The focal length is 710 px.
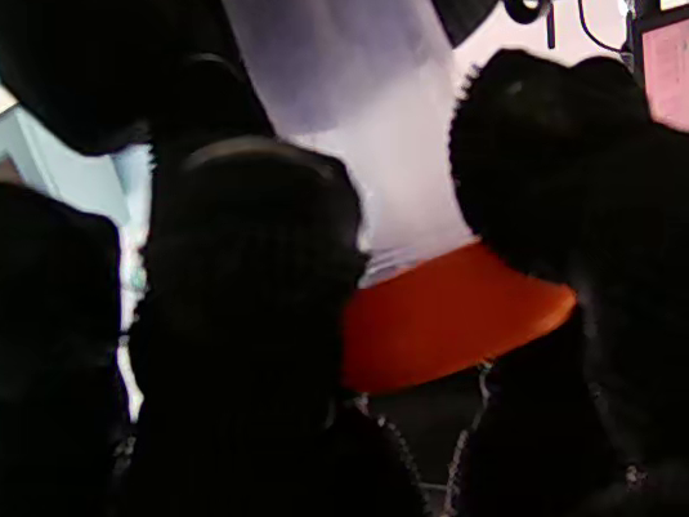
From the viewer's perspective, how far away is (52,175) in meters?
1.021

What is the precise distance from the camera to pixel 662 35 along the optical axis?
81.9 centimetres

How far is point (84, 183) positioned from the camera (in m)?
1.102

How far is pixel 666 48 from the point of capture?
82.9 centimetres

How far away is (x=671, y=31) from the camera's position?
0.832 metres

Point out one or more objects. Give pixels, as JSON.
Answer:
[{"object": "orange cap", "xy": [451, 320]}]

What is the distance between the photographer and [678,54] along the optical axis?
0.851 meters
